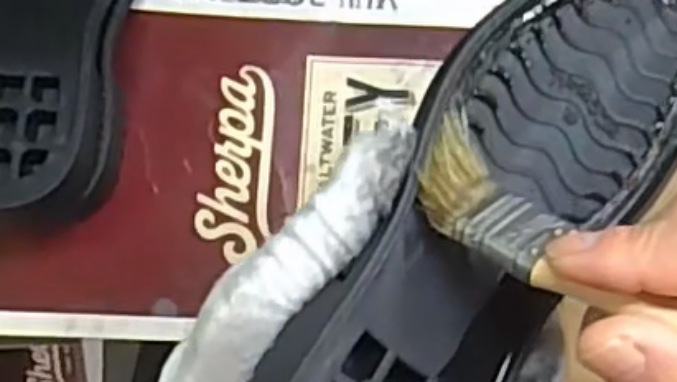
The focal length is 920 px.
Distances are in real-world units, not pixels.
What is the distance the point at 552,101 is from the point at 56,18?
224 mm

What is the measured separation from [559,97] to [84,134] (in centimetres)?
20.7

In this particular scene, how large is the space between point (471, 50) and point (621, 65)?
0.057 metres

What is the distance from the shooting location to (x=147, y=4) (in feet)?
1.481

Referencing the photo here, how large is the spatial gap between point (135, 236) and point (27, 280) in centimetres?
4.9

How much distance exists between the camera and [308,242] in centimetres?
24.7

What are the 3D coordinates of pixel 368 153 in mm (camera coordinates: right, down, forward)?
(8, -9, 242)

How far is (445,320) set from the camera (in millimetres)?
254

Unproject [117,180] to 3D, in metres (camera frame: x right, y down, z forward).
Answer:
(-0.094, -0.004, 0.440)

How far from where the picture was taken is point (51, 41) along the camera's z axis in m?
0.410

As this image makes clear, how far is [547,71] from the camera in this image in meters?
0.280

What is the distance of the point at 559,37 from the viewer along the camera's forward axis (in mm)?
283

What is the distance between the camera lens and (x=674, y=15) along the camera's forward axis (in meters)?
0.294

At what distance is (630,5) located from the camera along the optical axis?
29.0cm

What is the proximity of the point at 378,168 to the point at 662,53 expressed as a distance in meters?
0.117

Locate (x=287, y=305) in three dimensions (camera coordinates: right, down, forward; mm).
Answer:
(-12, 30, 249)

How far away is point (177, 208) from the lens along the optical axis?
0.436 metres
